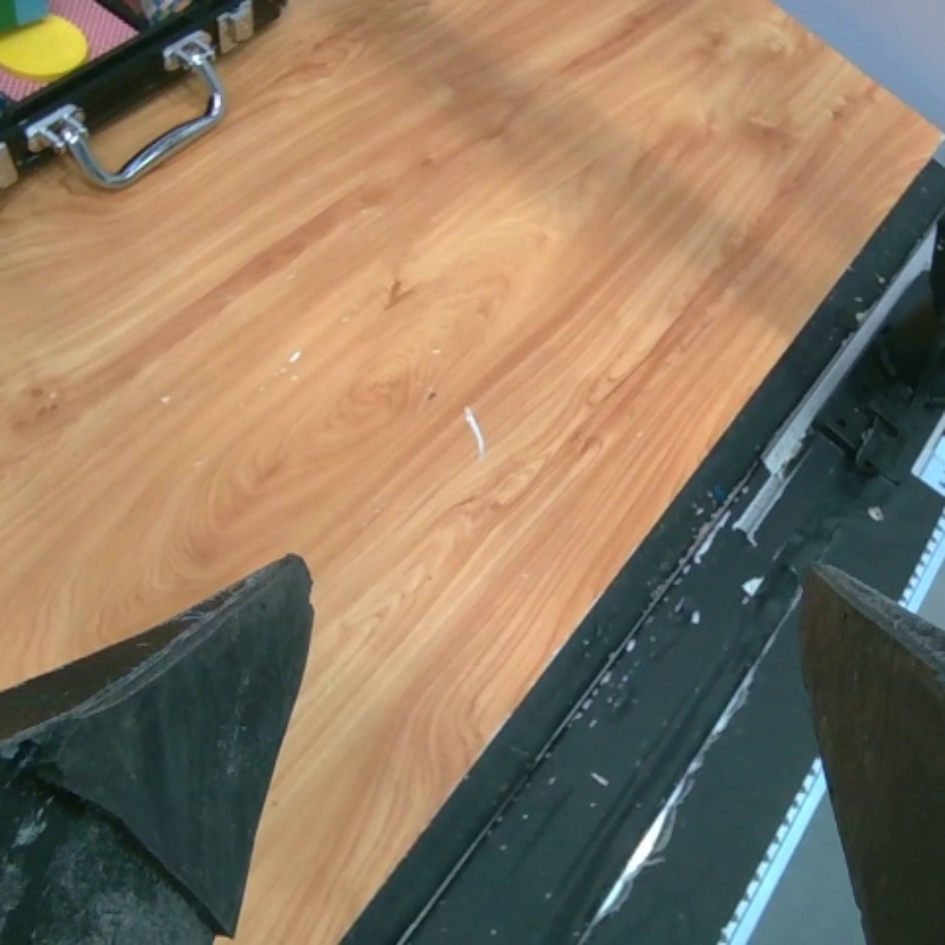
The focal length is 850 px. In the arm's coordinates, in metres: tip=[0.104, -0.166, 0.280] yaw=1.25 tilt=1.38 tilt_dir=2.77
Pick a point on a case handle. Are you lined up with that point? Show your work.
Case handle: pixel (60, 132)
Where the gripper would land if lowered vertically: (380, 790)
Error right in the image ~ -0.204 m
Error up in the image ~ 0.313 m
Image right, in the arm's axes = (cos(yaw), sin(yaw)) = (cos(1.25), sin(1.25)) = (0.315, 0.949)
Image up, in the arm's axes = (-sin(yaw), cos(yaw)) = (-0.949, 0.315)
Move = error right * image right + error up * image up = -0.204 * (0.315, 0.949) + 0.313 * (-0.949, 0.315) = (-0.361, -0.095) m
Goal = tip + move = (0.104, -0.166) + (-0.361, -0.095) = (-0.257, -0.261) m
Length of the move = sqrt((-0.361)**2 + (-0.095)**2) = 0.373 m
Lined up (within 0.02 m)? 0.373 >= 0.02, so no
